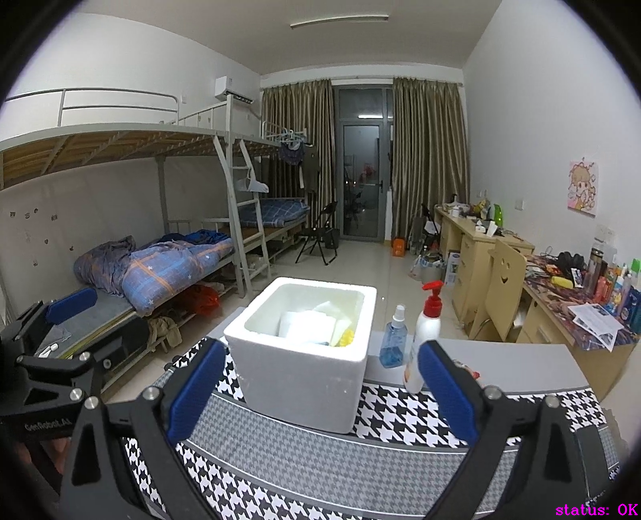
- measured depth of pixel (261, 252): 2.9 metres
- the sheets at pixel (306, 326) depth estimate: 0.4 metres
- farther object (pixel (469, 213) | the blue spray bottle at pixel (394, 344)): Pixel (469, 213)
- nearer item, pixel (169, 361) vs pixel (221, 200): Pixel (169, 361)
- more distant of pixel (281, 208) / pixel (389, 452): Pixel (281, 208)
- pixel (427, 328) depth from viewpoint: 0.3 metres
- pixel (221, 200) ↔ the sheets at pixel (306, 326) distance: 3.2 metres
